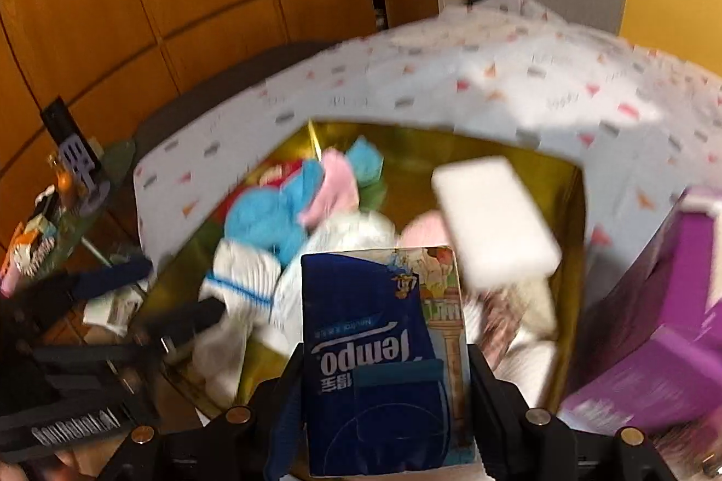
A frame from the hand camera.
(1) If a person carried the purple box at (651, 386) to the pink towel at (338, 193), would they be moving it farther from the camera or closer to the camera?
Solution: Farther
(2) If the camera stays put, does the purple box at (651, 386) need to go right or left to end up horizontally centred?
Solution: Left
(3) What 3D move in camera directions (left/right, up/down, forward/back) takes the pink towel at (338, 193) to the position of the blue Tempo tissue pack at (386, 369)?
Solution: Right: 1.5 inches, down: 3.4 inches, back: 6.8 inches
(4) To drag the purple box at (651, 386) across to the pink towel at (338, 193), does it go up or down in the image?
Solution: Up
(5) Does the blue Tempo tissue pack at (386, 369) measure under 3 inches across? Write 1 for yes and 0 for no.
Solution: 1
